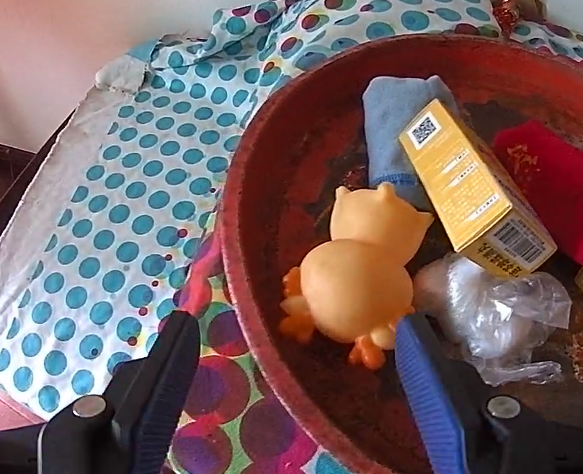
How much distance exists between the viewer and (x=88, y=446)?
67 mm

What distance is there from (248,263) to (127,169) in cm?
34.5

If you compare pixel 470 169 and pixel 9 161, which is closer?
pixel 470 169

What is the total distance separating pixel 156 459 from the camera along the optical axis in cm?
7.8

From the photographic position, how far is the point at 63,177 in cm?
47.8

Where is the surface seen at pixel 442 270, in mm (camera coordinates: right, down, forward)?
(68, 16, 191)

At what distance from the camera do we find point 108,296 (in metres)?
0.390

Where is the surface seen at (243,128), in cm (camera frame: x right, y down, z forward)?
(-5.7, -12.8, 50.9)

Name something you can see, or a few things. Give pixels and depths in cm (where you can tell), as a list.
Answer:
- red basin (351,417): 18.6 cm
- orange duck toy (357,273): 18.0 cm
- crumpled clear bag (498,317)
- blue sock (390,122): 24.3 cm
- red sock (577,194): 18.7 cm
- polka-dot cloth (101,208): 45.0 cm

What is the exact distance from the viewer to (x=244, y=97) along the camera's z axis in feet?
1.703

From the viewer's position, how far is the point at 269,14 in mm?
476

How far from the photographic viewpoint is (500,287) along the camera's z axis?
17.8cm

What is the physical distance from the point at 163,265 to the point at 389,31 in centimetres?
29.4

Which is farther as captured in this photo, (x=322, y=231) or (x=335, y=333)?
(x=322, y=231)

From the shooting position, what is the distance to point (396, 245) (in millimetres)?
192

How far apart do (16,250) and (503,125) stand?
0.486 meters

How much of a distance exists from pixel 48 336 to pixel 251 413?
27.5 centimetres

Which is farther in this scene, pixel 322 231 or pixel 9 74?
pixel 9 74
